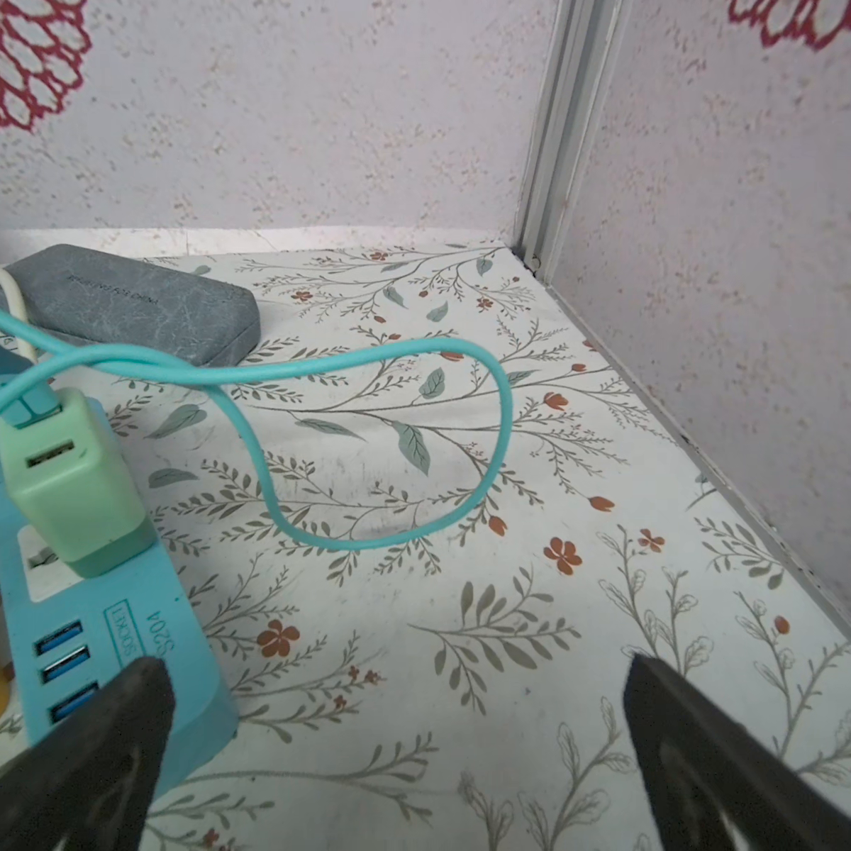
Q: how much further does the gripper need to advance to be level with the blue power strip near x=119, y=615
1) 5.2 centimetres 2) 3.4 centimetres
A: 1)
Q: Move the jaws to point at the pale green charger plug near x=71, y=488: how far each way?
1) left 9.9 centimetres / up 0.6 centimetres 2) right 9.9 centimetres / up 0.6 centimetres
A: 1)
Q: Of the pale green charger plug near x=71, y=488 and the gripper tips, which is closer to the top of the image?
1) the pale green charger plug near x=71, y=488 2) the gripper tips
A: 1)
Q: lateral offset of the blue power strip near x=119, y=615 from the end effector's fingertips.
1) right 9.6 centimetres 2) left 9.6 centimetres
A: 2)
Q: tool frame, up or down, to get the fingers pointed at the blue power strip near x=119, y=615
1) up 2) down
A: 2)
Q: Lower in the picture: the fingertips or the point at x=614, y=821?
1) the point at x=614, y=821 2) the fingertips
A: 1)
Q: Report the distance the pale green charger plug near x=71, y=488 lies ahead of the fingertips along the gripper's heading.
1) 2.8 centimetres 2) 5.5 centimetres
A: 2)
